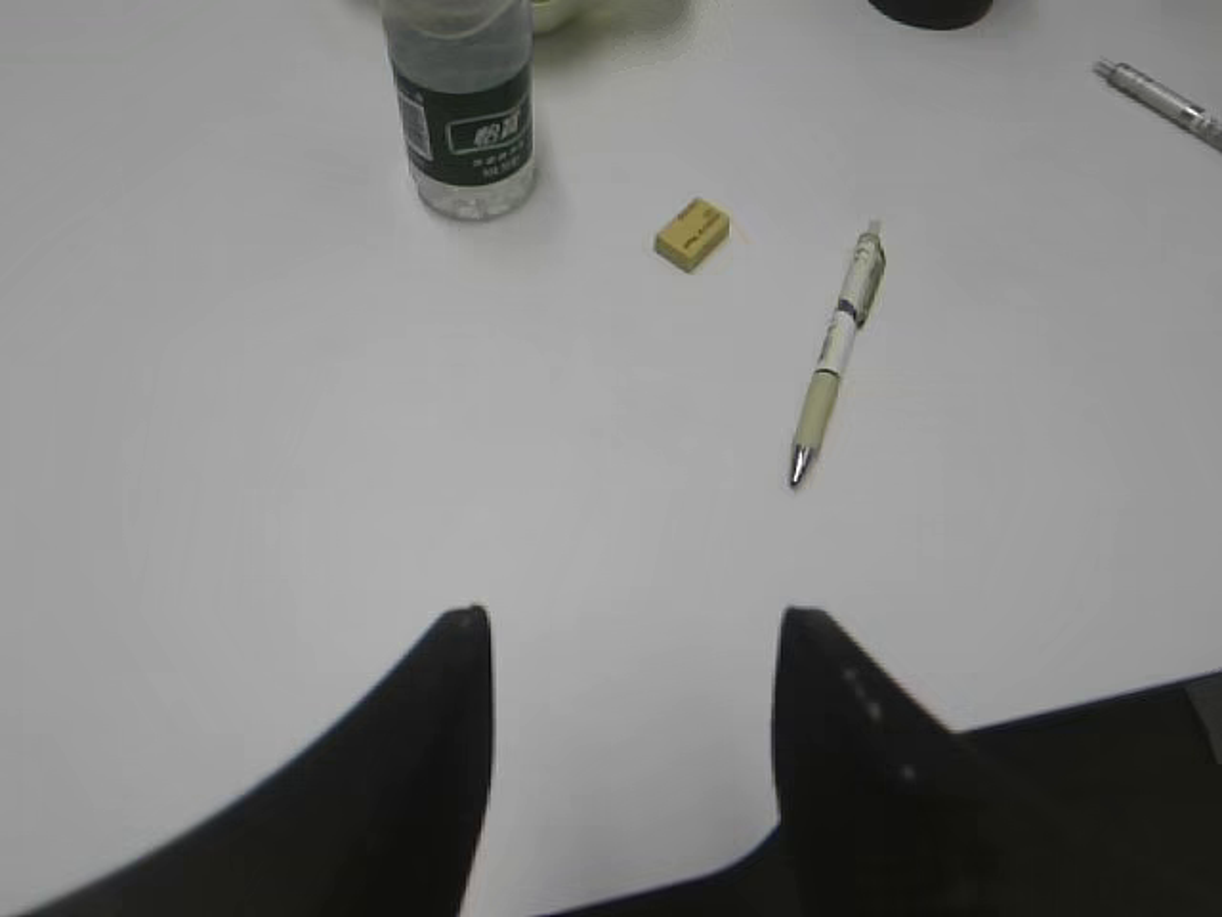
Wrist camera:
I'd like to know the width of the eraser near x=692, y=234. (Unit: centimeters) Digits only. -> 2.3
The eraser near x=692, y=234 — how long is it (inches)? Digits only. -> 1.4
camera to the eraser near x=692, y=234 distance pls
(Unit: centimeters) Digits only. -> 43.1
